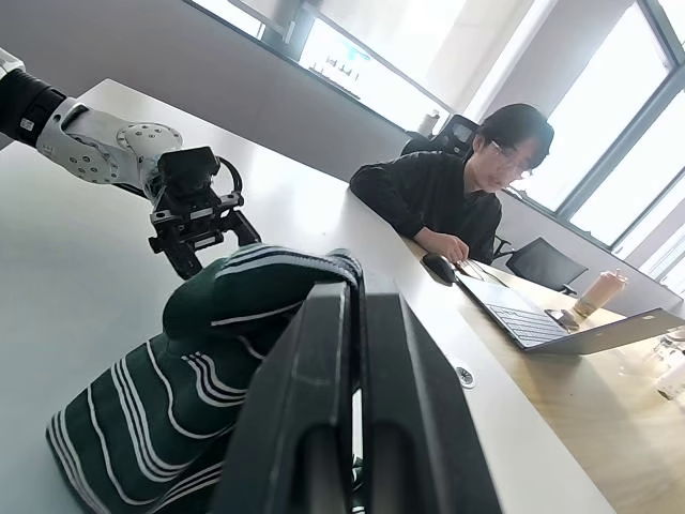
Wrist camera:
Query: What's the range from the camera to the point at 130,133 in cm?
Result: Roughly 32.3 cm from the viewpoint.
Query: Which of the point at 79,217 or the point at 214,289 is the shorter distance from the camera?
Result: The point at 214,289 is closer.
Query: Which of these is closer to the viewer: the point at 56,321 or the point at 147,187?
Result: Looks like the point at 56,321.
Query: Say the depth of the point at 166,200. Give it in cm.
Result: It's about 29.6 cm away.
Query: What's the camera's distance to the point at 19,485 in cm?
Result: The depth is 17.2 cm.
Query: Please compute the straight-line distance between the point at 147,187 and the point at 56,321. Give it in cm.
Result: Somewhere around 14.3 cm.
